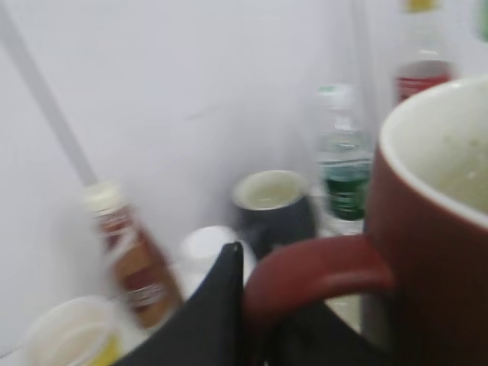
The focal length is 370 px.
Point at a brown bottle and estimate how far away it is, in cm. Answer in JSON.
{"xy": [138, 266], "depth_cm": 34.9}
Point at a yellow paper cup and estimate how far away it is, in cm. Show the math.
Position in the image: (75, 335)
Endpoints: (28, 330), (115, 330)
Size in the image = 115 - 28 = 87 px
Actual size ≈ 7.3 cm
Depth = focal length × actual size / size in the image = 370 × 7.3 / 87 = 31.0 cm
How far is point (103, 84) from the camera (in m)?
0.371
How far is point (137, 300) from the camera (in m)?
0.358
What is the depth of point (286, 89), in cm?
48.8
